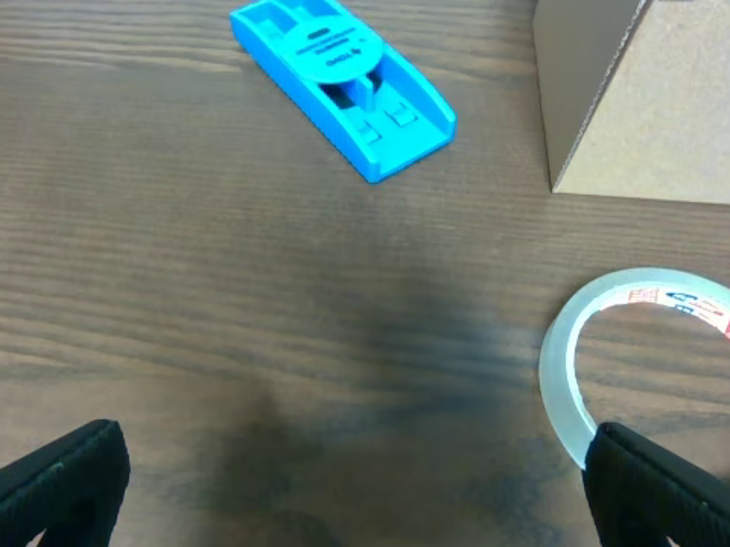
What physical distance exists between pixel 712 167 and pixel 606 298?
78mm

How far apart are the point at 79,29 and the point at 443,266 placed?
0.276 meters

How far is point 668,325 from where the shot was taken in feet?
0.655

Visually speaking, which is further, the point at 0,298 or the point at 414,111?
the point at 414,111

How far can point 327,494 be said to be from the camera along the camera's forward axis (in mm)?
168

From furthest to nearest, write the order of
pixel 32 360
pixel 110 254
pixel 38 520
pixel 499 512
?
pixel 110 254
pixel 32 360
pixel 499 512
pixel 38 520

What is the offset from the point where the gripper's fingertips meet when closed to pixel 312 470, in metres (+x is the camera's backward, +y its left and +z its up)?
(-0.077, 0.015, -0.035)

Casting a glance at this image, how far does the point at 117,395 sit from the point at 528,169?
207 mm

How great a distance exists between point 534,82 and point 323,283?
169 millimetres

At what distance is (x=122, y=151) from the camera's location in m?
0.251

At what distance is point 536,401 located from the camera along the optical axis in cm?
18.5

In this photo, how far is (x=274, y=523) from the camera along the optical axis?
0.164m

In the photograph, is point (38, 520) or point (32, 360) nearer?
point (38, 520)

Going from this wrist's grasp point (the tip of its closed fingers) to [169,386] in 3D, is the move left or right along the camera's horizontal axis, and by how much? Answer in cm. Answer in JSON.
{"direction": "left", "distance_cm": 7.2}

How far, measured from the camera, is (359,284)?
0.210 meters

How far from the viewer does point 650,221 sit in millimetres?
226

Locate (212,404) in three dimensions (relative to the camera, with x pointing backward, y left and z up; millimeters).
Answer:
(-184, 58, -50)

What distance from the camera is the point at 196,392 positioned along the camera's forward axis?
7.34 inches

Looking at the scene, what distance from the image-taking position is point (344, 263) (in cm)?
21.6

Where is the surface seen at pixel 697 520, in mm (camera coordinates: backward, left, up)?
(-67, -44, -33)

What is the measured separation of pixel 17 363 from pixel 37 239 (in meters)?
0.062

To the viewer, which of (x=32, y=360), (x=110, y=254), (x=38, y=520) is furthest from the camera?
(x=110, y=254)

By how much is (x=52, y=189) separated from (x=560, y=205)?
24.5 centimetres

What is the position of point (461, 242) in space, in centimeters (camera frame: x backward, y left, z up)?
(-22.1, -4.3, 1.4)

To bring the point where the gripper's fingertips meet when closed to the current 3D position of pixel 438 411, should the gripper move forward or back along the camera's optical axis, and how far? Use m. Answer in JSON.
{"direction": "forward", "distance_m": 0.088}

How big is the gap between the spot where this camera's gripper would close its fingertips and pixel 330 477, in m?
0.085

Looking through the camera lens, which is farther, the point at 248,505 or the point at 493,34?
the point at 493,34
